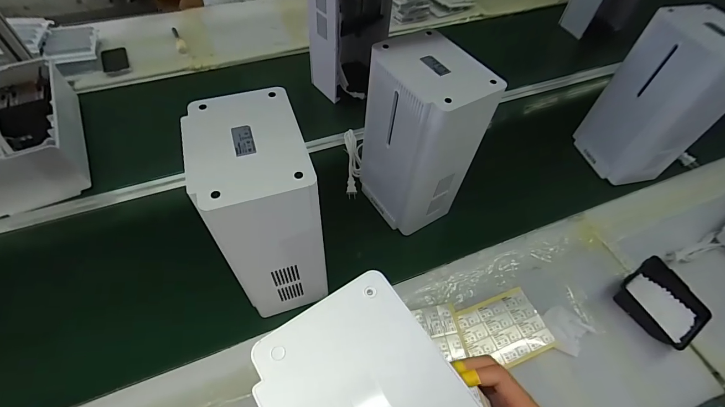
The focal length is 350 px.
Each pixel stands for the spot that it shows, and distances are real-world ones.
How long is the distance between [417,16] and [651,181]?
35.46 inches

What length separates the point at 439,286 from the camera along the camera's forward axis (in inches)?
27.45

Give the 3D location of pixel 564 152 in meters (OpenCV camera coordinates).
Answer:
(0.596, -0.149, 1.043)

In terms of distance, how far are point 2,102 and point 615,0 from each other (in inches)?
77.19

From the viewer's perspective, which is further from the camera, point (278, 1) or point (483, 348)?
point (278, 1)

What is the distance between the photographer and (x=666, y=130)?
2.546 ft

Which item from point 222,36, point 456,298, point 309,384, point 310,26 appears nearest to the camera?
point 309,384

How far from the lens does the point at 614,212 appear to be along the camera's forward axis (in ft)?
2.898

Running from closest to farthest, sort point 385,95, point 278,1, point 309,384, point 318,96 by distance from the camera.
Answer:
point 309,384 < point 385,95 < point 318,96 < point 278,1

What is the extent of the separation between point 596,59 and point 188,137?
162.3 centimetres

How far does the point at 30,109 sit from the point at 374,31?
84.7cm

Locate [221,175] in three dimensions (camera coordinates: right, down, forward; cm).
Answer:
(-16.3, -3.2, 41.0)

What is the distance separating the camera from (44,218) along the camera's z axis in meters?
0.771

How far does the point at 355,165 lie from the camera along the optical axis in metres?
0.874

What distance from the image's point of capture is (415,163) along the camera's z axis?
0.616m

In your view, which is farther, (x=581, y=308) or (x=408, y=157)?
(x=581, y=308)

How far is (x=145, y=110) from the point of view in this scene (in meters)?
1.055

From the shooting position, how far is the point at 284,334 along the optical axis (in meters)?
0.299

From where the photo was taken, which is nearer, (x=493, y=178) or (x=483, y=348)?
(x=483, y=348)

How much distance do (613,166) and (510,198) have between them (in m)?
0.392

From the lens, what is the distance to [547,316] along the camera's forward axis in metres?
0.670

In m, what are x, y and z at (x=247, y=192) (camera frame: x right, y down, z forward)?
(-0.130, -0.012, 0.400)

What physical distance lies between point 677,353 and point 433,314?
428mm
